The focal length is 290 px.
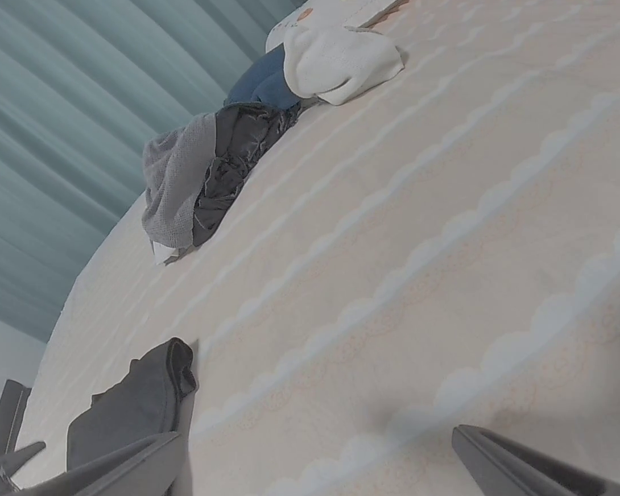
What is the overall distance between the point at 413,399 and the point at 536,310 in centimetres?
7.2

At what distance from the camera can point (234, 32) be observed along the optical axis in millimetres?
1254

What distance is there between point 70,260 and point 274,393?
222.3cm

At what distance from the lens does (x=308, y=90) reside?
0.400 metres

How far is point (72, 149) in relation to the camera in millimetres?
1339

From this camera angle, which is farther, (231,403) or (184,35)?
(184,35)

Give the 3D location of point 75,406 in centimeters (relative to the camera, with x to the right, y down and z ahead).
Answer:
(-45.5, 28.8, 42.0)

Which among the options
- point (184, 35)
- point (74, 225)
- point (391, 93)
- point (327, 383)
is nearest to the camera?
point (327, 383)

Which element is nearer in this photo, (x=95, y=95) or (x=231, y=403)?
(x=231, y=403)

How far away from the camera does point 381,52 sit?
341mm

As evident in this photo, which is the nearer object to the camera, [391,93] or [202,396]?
[202,396]

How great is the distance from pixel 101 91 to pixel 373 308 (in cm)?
173.8

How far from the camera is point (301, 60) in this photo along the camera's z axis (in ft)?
1.193

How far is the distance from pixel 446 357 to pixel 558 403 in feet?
0.181

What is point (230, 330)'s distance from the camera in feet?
0.825

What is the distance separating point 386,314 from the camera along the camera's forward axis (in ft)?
0.543

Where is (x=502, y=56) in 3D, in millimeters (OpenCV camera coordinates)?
(193, -201, 243)

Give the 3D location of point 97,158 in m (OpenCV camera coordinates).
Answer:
(-1.172, -0.530, 1.414)

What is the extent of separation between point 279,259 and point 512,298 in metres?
0.191

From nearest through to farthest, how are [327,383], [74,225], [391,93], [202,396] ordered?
[327,383] → [202,396] → [391,93] → [74,225]

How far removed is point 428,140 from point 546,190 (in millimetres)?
114

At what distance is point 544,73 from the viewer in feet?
0.638

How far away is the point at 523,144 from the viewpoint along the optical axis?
0.560 ft
